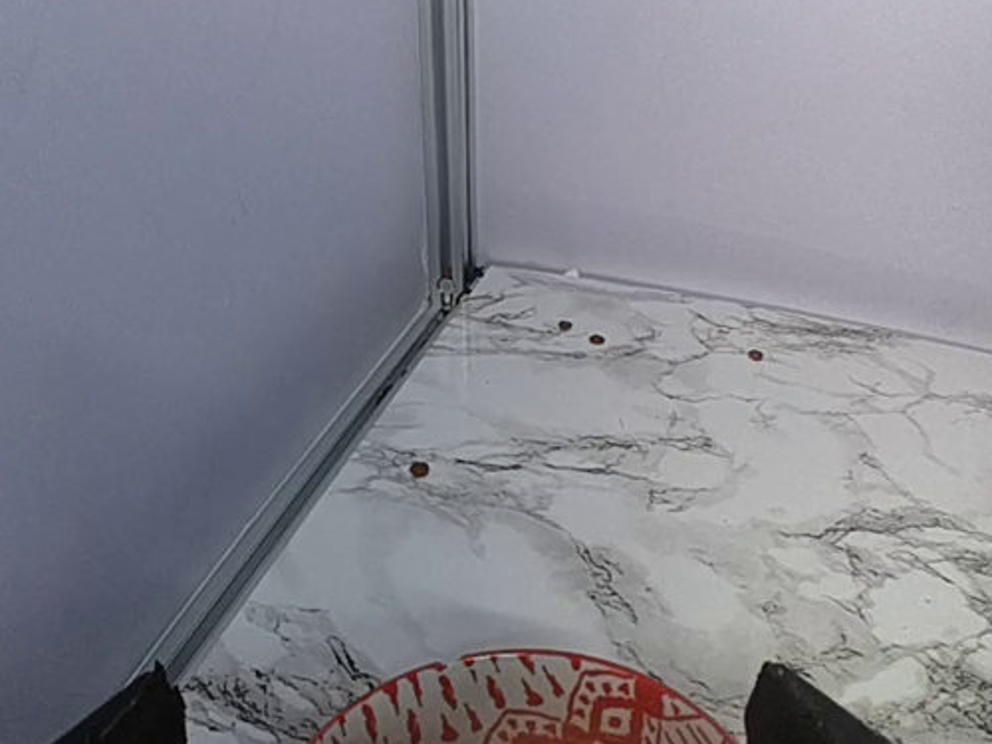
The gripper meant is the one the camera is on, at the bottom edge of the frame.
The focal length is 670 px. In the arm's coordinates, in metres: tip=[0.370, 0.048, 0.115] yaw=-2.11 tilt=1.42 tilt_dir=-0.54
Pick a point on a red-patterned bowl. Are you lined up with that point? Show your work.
Red-patterned bowl: pixel (526, 741)
Going straight down, the gripper lands: below the picture
Error right in the picture ≈ 0.017 m
Error up in the picture ≈ 0.034 m
Picture right, in the arm's axes = (cos(yaw), sin(yaw)) = (cos(-2.11), sin(-2.11)) = (-0.513, -0.858)
Picture up, in the arm's axes = (-sin(yaw), cos(yaw)) = (0.858, -0.513)
Move = error right · picture right + error up · picture up = 0.017 · (-0.513, -0.858) + 0.034 · (0.858, -0.513) = (0.020, -0.032) m
Goal = tip + move = (0.370, 0.048) + (0.020, -0.032) = (0.390, 0.016) m
Length of the move = √(0.020² + (-0.032)²) = 0.038 m
Lined up (within 0.02 m)? 0.038 ≥ 0.02, so no
